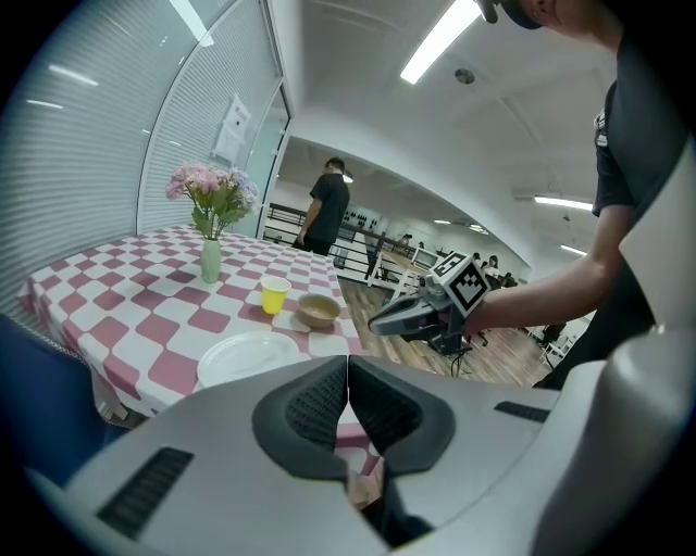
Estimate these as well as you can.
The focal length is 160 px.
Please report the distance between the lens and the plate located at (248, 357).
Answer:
Looks like 9.9 inches.
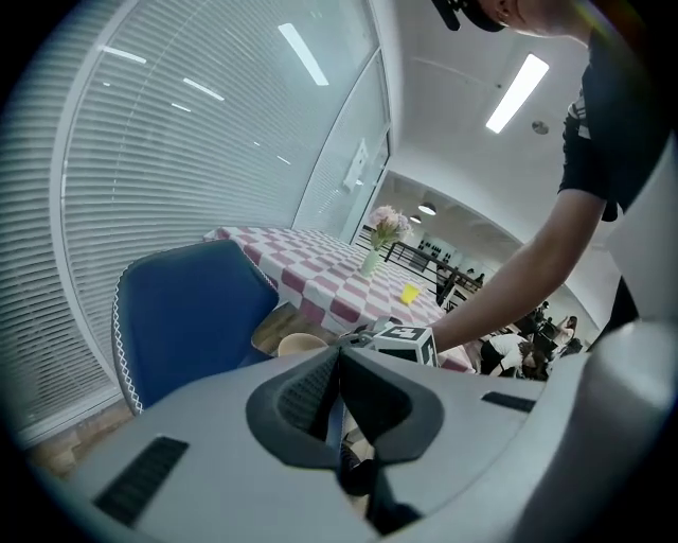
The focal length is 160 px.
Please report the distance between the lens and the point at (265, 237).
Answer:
Looks like 26.6 inches.
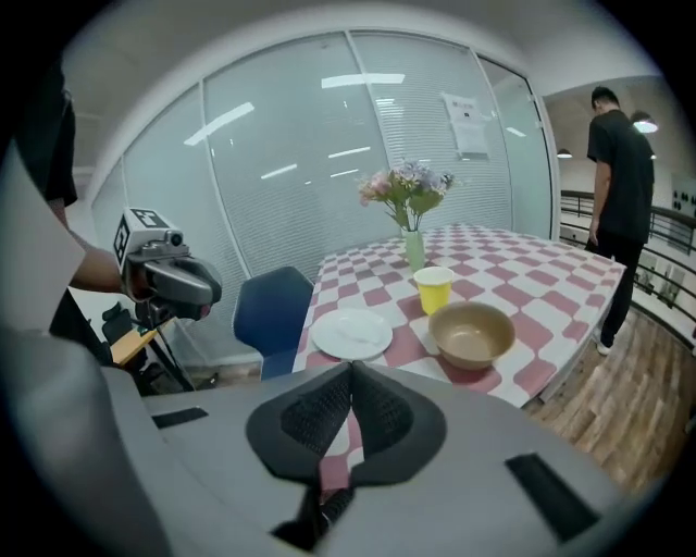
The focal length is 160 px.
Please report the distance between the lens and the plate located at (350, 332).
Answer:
Looks like 12.8 inches.
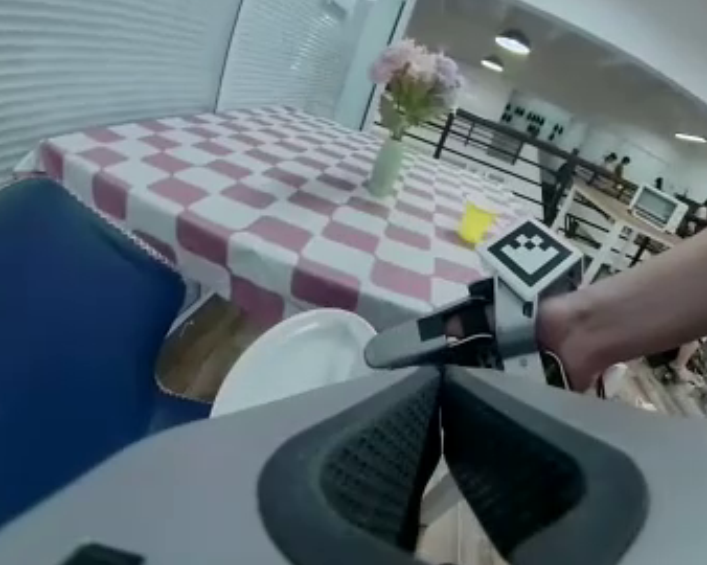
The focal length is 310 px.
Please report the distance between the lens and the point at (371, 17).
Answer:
Looks like 61.8 inches.
